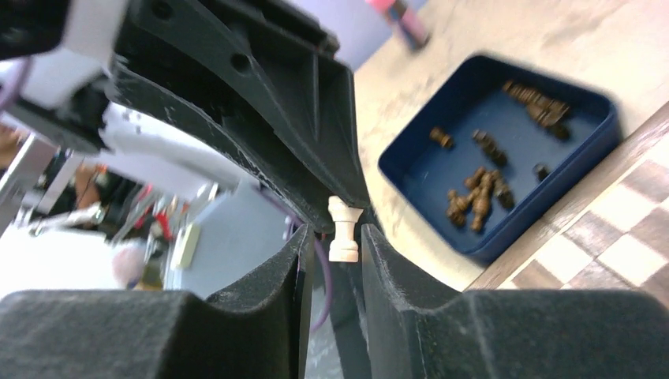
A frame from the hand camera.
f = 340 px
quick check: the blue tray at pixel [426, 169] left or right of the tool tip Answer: right
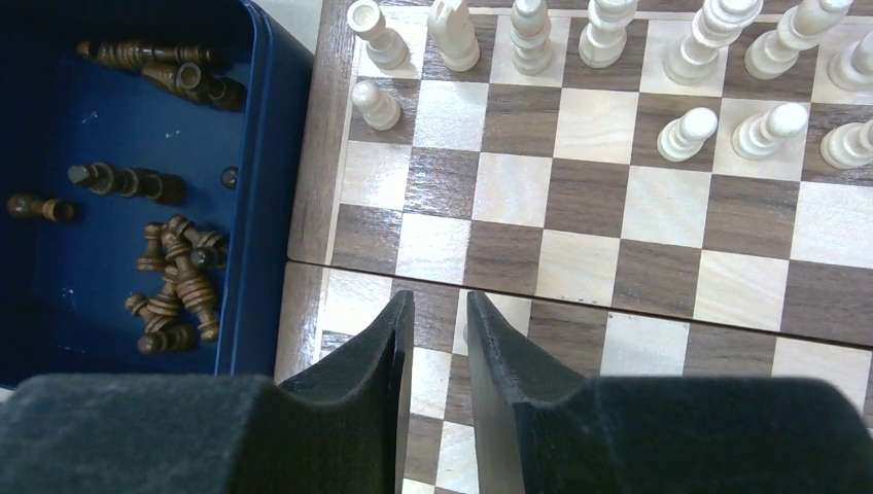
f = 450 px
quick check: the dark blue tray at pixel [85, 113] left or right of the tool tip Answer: left
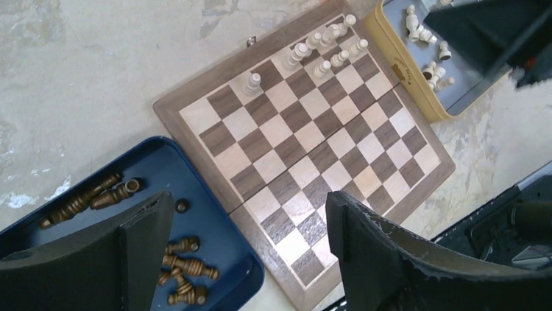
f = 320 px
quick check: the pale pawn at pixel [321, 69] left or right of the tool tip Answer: right
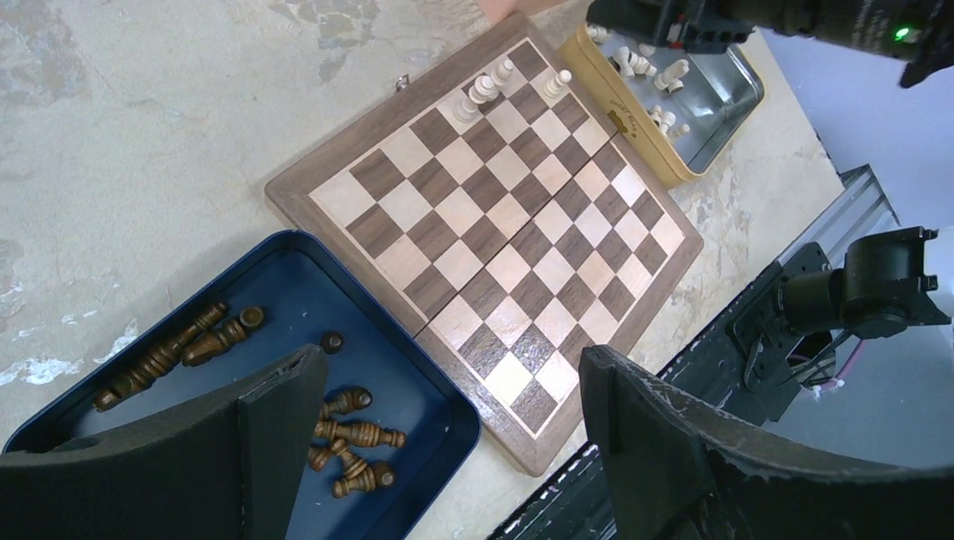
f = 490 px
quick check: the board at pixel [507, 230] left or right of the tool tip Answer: right
